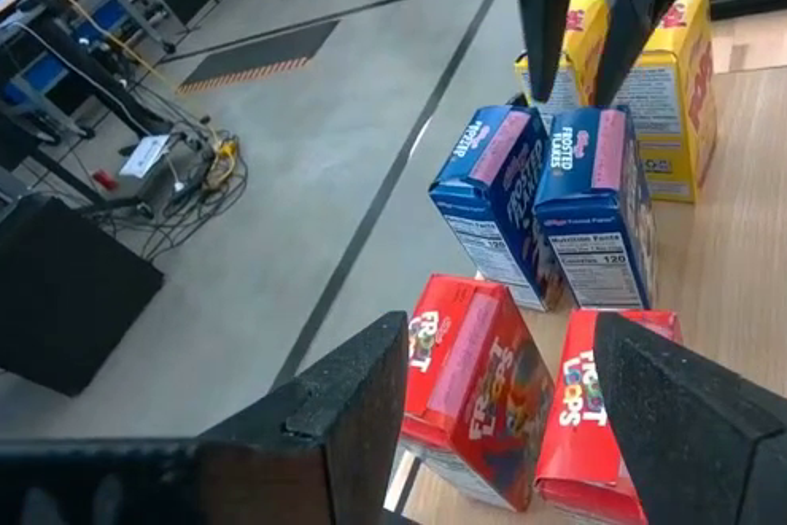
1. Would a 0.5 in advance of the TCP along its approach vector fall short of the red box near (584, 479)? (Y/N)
Y.
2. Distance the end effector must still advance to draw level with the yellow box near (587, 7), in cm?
Roughly 27.1 cm.
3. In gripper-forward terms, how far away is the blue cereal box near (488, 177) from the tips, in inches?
Roughly 6.8 in.
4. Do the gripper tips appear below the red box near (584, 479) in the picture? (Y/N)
N.
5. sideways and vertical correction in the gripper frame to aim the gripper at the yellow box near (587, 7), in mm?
75 mm to the right, then 86 mm up.
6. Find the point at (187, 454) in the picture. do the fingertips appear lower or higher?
Higher.
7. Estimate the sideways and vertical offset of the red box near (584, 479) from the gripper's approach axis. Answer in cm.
3.0 cm to the right, then 7.0 cm down.
